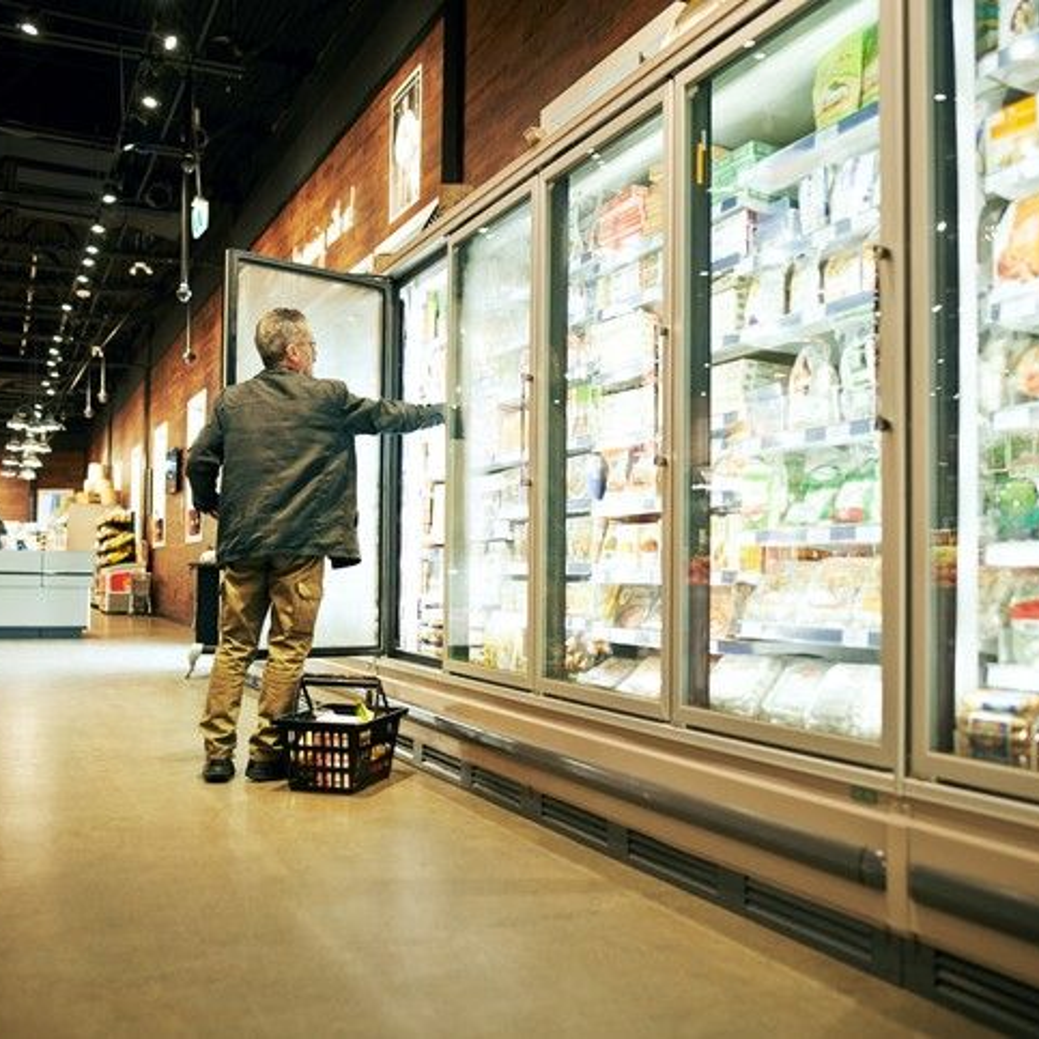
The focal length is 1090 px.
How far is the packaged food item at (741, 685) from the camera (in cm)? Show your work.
Edge pixels: (710, 672), (780, 672)
True span ≈ 19.8 cm
Span in pixels = 780 - 710 = 70 px
Distance from the camera = focal length · true span / span in pixels = 1090 · 19.8 / 70 = 308.3 cm
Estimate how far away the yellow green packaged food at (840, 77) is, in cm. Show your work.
Edge pixels: (877, 26), (816, 129)
True span ≈ 32.1 cm
Span in pixels = √((877 - 816)² + (129 - 26)²) = 120 px
Distance from the camera = focal length · true span / span in pixels = 1090 · 32.1 / 120 = 291.6 cm
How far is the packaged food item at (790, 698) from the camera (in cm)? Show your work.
Edge pixels: (805, 658), (782, 726)
True span ≈ 19.2 cm
Span in pixels = √((805 - 782)² + (726 - 658)²) = 72 px
Distance from the camera = focal length · true span / span in pixels = 1090 · 19.2 / 72 = 290.7 cm
